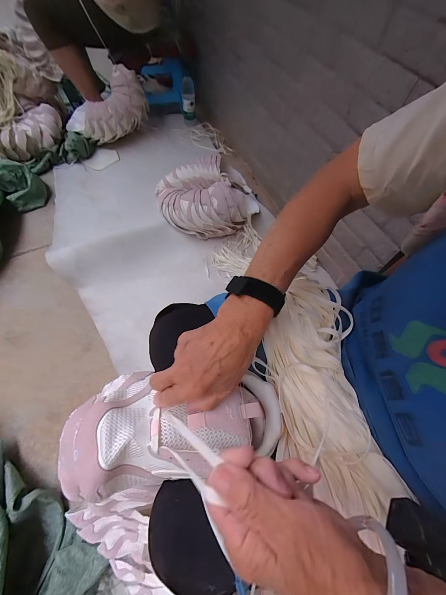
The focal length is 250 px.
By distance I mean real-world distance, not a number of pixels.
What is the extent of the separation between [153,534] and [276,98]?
4.133 feet

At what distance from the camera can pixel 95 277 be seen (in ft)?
2.929

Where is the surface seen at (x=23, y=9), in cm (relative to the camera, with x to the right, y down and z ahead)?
(-82.8, -119.1, 102.3)

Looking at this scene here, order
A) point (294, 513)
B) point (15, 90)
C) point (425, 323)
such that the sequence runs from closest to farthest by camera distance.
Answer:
point (294, 513), point (425, 323), point (15, 90)

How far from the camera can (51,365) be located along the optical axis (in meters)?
0.767

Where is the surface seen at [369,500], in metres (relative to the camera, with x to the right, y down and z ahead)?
(0.153, 0.212, 0.257)

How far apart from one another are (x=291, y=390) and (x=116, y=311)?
2.310ft

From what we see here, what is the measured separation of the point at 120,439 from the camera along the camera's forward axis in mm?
253

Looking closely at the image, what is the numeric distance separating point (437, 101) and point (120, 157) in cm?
140.2

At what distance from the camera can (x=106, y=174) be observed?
1255 mm

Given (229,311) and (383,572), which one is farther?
(229,311)

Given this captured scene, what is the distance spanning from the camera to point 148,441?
0.258 m

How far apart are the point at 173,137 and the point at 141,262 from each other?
840mm

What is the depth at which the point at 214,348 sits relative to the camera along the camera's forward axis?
9.96 inches

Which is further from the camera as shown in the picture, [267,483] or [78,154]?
[78,154]

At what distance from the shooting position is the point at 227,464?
0.172 m

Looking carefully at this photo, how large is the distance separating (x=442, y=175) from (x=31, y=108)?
1.707m

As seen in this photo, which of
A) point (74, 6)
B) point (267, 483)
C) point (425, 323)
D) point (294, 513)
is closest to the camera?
point (294, 513)

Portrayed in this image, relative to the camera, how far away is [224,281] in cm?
88.2

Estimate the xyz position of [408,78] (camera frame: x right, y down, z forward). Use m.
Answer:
(0.343, -0.405, 0.456)

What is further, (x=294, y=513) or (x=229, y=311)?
(x=229, y=311)

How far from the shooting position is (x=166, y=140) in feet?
4.364

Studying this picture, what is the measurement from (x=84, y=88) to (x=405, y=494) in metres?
1.922
